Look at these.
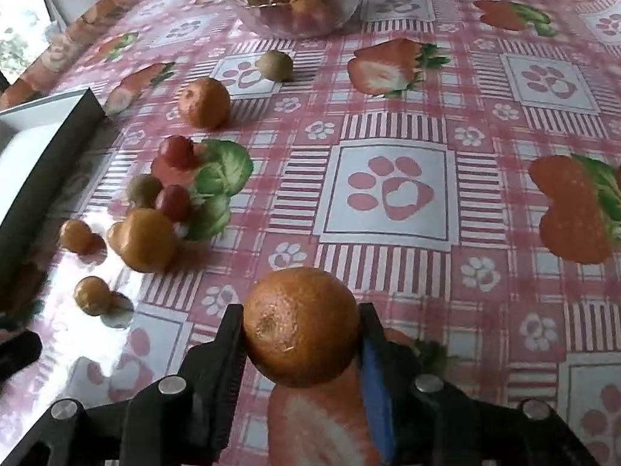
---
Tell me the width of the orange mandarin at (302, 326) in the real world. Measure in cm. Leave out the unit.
3.3
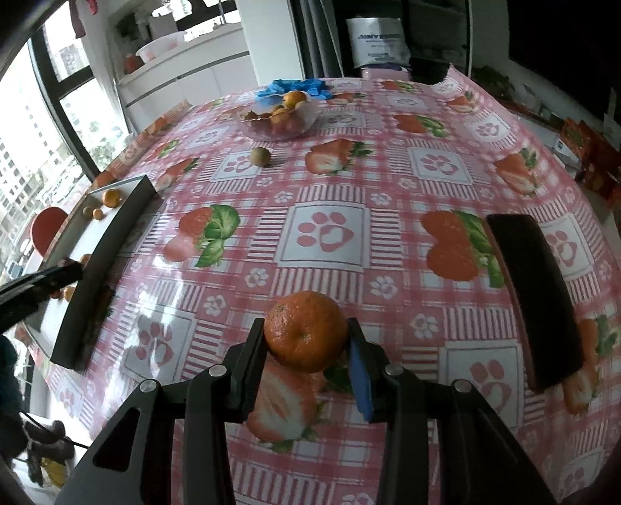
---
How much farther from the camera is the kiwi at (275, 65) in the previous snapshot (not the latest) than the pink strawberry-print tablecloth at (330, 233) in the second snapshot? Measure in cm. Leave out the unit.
6.7
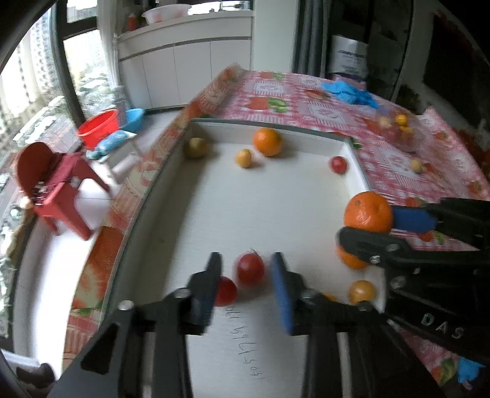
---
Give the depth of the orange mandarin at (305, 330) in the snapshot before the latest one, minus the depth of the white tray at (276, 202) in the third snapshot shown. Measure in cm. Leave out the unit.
-9.1
